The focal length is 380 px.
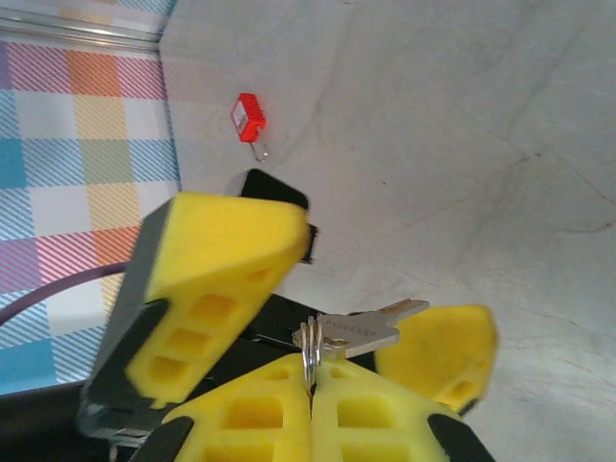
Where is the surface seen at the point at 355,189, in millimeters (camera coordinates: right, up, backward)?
(46, 38, -336)

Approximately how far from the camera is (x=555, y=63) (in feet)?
0.65

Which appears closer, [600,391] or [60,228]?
[600,391]

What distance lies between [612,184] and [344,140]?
0.20 m

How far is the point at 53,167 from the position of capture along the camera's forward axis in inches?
26.67

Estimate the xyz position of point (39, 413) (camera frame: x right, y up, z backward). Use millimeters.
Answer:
(-110, -76, -157)

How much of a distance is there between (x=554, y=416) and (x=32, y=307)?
0.73m

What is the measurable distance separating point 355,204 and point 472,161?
0.380 feet

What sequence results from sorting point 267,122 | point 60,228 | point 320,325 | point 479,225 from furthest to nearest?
point 60,228, point 267,122, point 479,225, point 320,325

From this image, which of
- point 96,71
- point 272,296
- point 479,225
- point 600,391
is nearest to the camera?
point 272,296

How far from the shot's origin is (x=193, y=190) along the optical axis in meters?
0.68

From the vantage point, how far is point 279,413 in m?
0.07

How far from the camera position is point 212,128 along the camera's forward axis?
1.910ft

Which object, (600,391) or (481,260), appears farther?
(481,260)

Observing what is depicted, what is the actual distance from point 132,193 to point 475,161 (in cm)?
67.6

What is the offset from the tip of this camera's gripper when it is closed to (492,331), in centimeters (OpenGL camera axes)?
(6.5, 0.0, -4.0)

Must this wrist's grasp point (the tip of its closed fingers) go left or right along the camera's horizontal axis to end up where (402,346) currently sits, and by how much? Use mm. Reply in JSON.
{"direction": "right", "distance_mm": 41}

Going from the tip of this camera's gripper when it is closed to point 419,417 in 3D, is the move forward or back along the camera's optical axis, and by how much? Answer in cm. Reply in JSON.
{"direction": "back", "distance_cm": 3.0}

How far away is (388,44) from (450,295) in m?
0.19

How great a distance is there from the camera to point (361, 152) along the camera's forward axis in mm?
325

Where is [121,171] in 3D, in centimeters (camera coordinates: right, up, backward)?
(-35.7, 11.9, -74.0)

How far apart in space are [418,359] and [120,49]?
2.820 feet

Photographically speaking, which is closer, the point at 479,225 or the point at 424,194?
the point at 479,225

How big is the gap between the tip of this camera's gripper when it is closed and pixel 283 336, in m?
0.08

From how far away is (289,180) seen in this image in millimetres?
422

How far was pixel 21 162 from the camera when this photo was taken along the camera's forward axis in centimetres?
65.3

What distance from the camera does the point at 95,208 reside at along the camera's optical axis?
707mm
